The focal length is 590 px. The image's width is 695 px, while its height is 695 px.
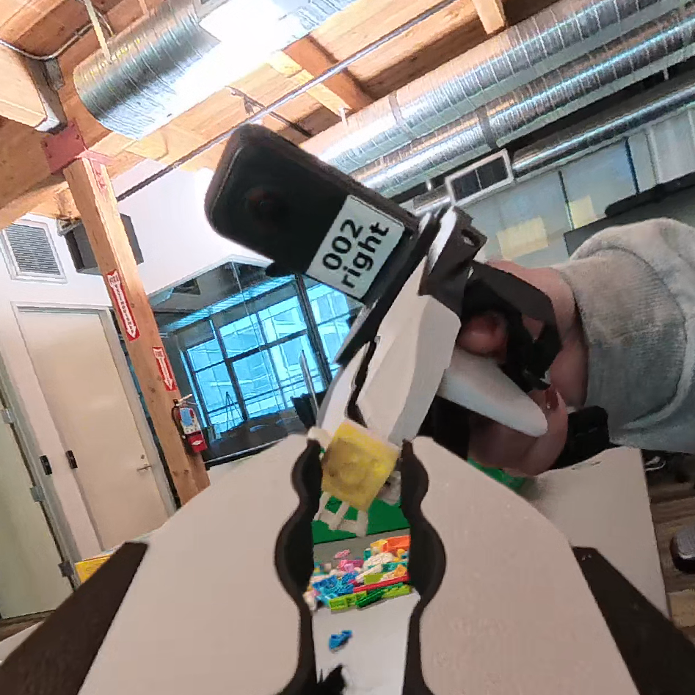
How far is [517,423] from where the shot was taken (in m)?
0.18

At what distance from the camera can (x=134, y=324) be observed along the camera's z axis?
13.274 ft

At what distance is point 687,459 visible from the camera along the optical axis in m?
3.12

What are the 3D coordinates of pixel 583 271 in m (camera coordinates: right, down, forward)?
(0.109, -0.031, 0.286)

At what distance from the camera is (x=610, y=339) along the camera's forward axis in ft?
0.88

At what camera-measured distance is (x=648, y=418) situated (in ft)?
0.94

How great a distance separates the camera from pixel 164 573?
8.3cm

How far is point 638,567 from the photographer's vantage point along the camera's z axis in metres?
0.35

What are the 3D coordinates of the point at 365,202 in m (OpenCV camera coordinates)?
(0.008, -0.056, 0.272)

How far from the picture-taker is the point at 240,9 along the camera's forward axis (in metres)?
2.89

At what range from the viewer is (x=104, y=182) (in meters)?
4.28
